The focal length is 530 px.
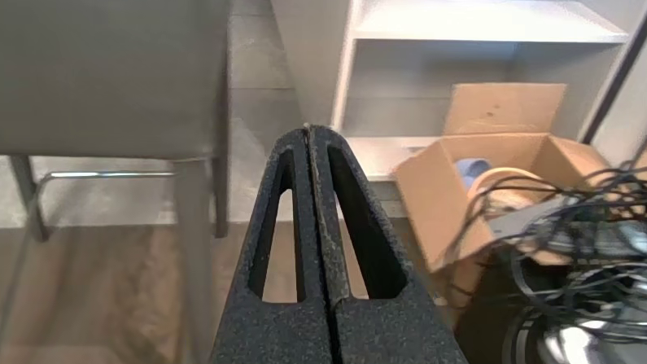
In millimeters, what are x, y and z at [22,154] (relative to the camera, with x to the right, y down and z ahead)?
(-288, -26, 475)

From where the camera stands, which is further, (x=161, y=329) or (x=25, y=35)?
(x=161, y=329)

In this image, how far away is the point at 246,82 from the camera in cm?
167.2

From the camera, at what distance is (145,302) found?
0.993 meters

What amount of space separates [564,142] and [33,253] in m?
1.148

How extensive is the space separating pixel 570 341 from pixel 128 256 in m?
0.805

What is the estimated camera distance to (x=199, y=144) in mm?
497

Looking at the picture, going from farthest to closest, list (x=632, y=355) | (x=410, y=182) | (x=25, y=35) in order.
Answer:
(x=410, y=182) → (x=632, y=355) → (x=25, y=35)

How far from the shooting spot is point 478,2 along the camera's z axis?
1136mm

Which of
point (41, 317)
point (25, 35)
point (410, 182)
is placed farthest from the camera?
point (410, 182)

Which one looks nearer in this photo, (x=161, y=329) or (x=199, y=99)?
(x=199, y=99)

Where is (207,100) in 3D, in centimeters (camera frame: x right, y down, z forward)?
(-10.7, -7.5, 47.5)

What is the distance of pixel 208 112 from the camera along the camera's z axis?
48.2 centimetres

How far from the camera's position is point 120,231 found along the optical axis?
3.669 feet

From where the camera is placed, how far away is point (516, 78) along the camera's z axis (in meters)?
1.434

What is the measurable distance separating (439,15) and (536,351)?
2.101 ft

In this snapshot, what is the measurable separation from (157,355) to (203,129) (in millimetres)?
584

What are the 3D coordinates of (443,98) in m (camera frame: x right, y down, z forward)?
(0.327, -0.232, 1.491)

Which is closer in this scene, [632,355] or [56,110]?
[56,110]

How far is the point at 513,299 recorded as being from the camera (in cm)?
83.0

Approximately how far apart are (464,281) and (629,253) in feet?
0.893

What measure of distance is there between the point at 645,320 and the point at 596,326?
0.055 m

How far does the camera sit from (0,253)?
1031 millimetres
